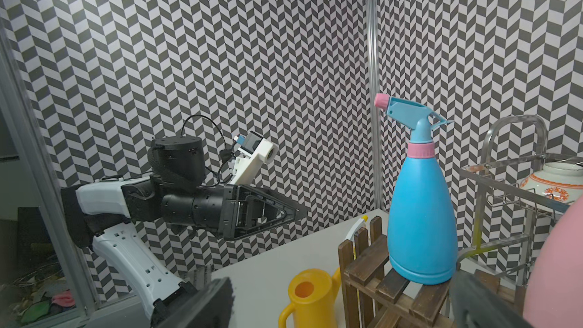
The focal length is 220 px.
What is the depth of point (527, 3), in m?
0.458
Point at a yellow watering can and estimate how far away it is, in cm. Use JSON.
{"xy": [314, 288], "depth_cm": 46.8}
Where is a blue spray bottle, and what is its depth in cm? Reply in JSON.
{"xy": [421, 225], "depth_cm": 24.0}
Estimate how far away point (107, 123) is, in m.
0.591
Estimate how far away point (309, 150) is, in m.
0.872
